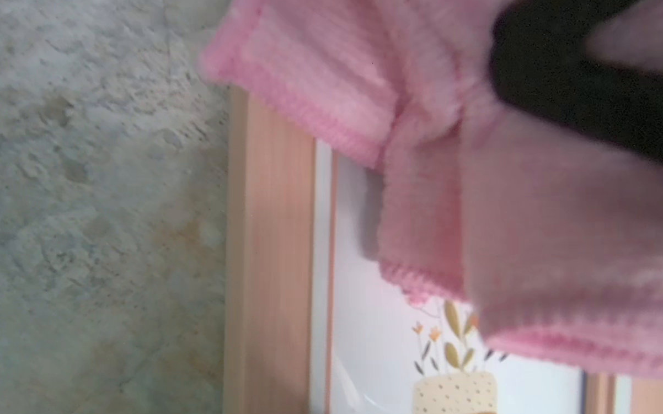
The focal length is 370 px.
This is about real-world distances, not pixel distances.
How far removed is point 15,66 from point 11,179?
2.3cm

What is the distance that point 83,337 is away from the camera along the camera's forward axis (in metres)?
0.08

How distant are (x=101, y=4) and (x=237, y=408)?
0.09 meters

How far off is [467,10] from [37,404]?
0.391ft

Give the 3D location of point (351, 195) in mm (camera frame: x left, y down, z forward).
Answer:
(-4, -2, 99)

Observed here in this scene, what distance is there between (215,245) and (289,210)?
2.3 centimetres

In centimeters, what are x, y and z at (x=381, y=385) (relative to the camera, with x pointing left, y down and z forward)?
(-1.3, 4.6, 10.0)

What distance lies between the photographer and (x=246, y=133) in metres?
0.08

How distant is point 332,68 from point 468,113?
30mm

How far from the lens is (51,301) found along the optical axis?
0.07 meters

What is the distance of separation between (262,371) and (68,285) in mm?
49

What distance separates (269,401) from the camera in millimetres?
76

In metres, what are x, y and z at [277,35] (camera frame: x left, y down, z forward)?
(0.012, -0.034, 0.083)

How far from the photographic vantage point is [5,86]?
0.07 metres

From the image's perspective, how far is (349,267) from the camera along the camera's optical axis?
9.8 centimetres

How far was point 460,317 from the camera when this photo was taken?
11.1 cm

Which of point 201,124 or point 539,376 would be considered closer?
point 201,124

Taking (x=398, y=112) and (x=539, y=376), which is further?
(x=539, y=376)

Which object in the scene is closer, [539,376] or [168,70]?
[168,70]

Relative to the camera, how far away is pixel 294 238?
8.3 cm

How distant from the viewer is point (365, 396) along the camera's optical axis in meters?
0.10
